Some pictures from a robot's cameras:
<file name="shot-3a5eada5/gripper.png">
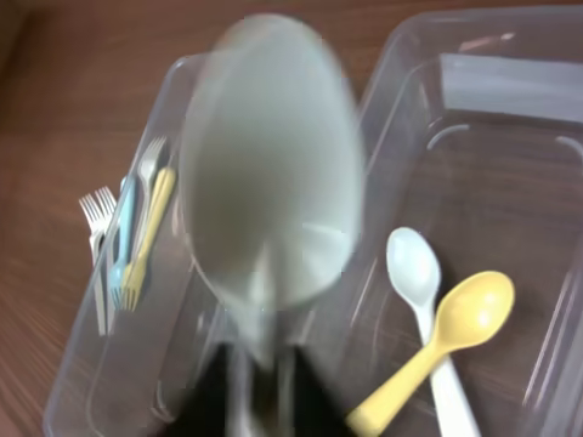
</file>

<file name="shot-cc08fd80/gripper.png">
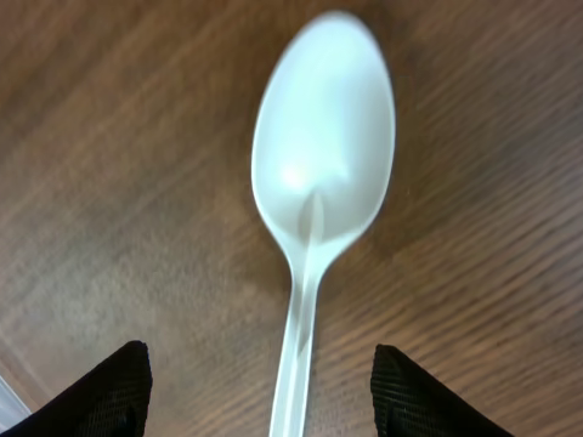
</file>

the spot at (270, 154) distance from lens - 4.4 inches.
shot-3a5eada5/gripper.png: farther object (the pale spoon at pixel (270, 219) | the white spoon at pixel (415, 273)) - The white spoon.
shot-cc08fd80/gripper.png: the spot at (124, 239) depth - 5.0 inches.
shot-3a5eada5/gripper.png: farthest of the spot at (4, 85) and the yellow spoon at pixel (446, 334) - The spot at (4, 85).
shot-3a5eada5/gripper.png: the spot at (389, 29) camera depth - 14.0 inches.
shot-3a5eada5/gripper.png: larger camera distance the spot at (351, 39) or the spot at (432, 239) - The spot at (351, 39).
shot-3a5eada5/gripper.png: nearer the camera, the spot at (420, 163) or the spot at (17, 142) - The spot at (420, 163).
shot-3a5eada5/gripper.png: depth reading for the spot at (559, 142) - 10.6 inches.
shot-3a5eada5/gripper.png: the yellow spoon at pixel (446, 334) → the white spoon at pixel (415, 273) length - 1.7 inches.
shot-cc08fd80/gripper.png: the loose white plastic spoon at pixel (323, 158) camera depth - 4.4 inches.
